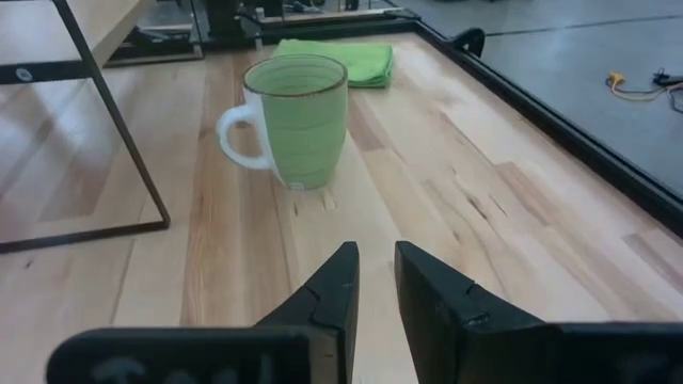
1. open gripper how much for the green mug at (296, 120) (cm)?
9.1 centimeters, roughly.
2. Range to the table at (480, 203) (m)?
Its depth is about 0.323 meters.
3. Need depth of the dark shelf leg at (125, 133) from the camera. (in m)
I'd estimate 0.240 meters.
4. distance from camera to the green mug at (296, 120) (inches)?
About 10.7 inches.
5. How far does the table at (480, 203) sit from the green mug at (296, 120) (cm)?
Somewhere around 18.6 centimeters.
